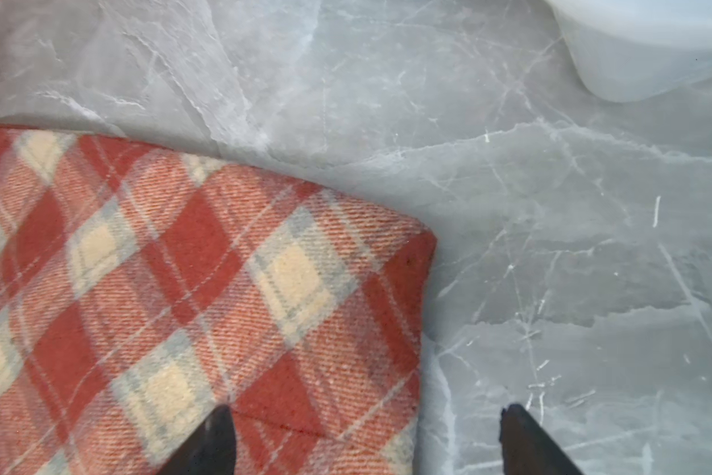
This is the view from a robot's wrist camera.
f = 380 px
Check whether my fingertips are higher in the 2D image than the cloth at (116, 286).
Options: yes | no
no

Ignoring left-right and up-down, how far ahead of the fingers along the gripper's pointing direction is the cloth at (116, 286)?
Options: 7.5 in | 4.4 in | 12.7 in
4.4 in

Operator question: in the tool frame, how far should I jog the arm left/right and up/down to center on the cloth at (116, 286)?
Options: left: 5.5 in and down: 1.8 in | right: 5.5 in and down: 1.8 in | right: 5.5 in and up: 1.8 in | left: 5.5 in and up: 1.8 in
left: 5.5 in and down: 1.8 in

